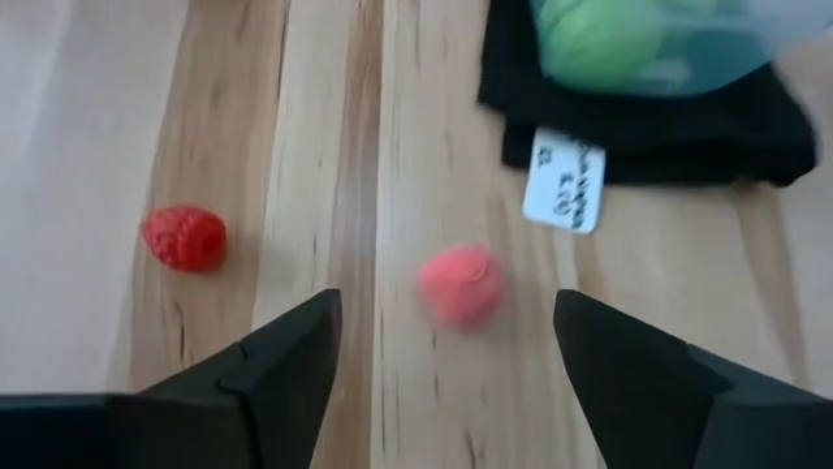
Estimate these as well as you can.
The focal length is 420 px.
From the camera's viewpoint, would 'go left of the red berry @ (184, 237)' be a good hint for finding the white tag @ (566, 180)?
no
Sweeping your gaze from the left side of the picture, which of the white tag @ (566, 180) or the red berry @ (184, 237) would you notice later?
the white tag
